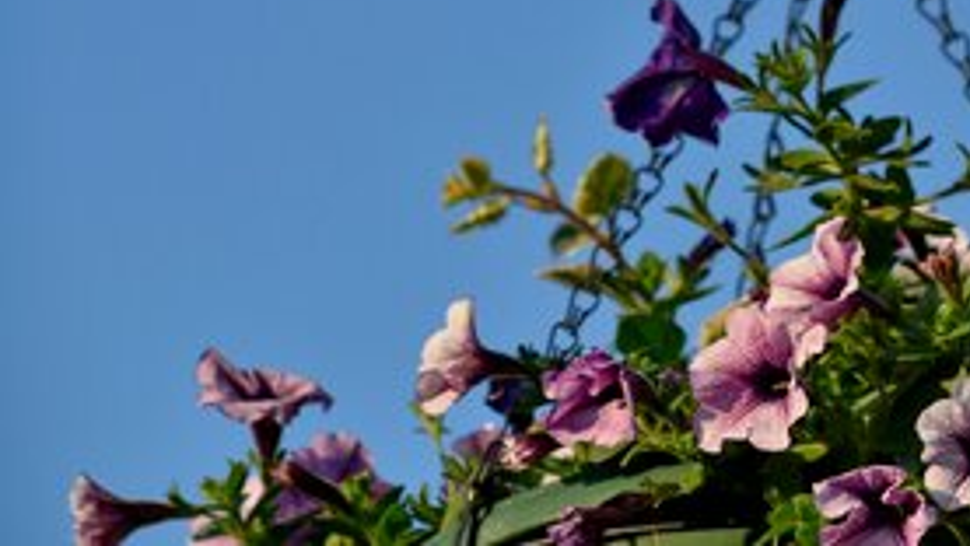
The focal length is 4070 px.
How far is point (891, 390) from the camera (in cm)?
146.0
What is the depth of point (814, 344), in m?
1.442
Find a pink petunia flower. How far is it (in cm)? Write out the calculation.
Pixel: (754, 379)
Edge pixels: (712, 449), (789, 320)
Span in the image = sqrt((789 - 712)^2 + (449 - 320)^2) = 150 px
Real span ≈ 5.4 cm
Distance from the camera = focal length * real span / span in the image = 4070 * 5.4 / 150 = 146.5 cm
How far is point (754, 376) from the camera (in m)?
1.457
